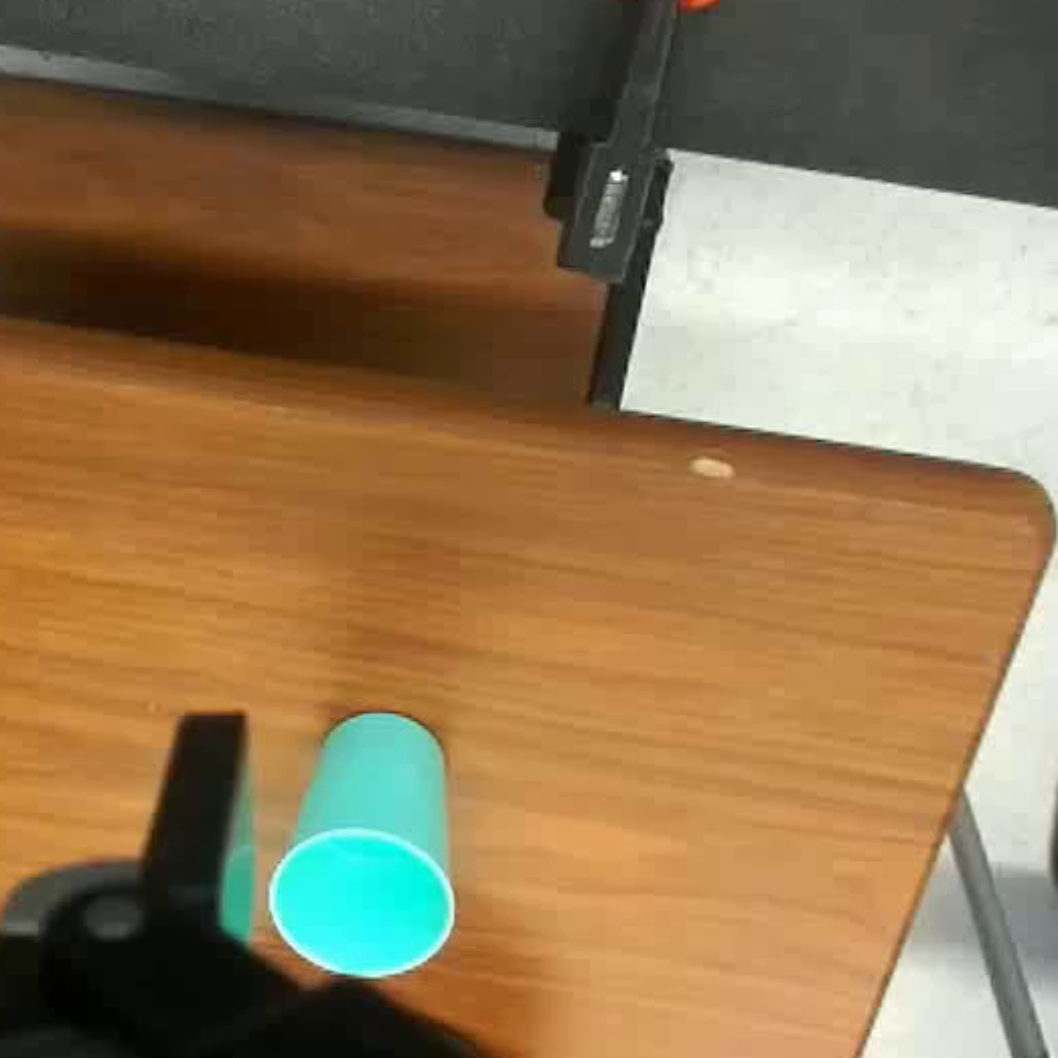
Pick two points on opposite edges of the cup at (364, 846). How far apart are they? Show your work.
Physical size ~ 4.3 cm
Endpoints: (288, 846), (450, 846)
Apparent size = 450 - 288 = 162 px
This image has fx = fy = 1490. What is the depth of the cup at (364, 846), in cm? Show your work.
Depth = focal length * physical size / apparent size = 1490 * 4.3 / 162 = 39.5 cm
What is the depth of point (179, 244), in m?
0.701
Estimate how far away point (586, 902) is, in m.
0.471
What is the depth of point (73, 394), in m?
0.410
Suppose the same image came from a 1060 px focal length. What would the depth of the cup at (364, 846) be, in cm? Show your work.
Depth = focal length * physical size / apparent size = 1060 * 4.3 / 162 = 28.1 cm
